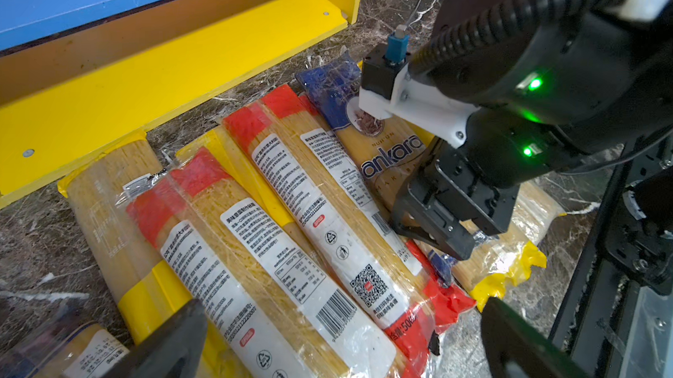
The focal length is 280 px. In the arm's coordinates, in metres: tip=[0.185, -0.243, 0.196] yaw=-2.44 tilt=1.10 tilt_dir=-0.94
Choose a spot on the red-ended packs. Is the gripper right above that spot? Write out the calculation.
Red-ended packs: pixel (296, 258)
Where the gripper would land: (319, 342)
Error right in the picture ≈ -0.020 m
Error up in the picture ≈ 0.052 m
Picture right, in the arm's axes = (cos(yaw), sin(yaw)) = (cos(-2.44), sin(-2.44)) = (-0.764, -0.645)
Picture up, in the arm's axes = (-sin(yaw), cos(yaw)) = (0.645, -0.764)
Move = error right · picture right + error up · picture up = -0.020 · (-0.764, -0.645) + 0.052 · (0.645, -0.764) = (0.049, -0.027) m
New position = tip + move = (0.185, -0.243) + (0.049, -0.027) = (0.234, -0.270) m
Distance to move = √(0.049² + (-0.027)²) = 0.056 m
Lined up (within 0.02 m)? 0.056 ≥ 0.02, so no
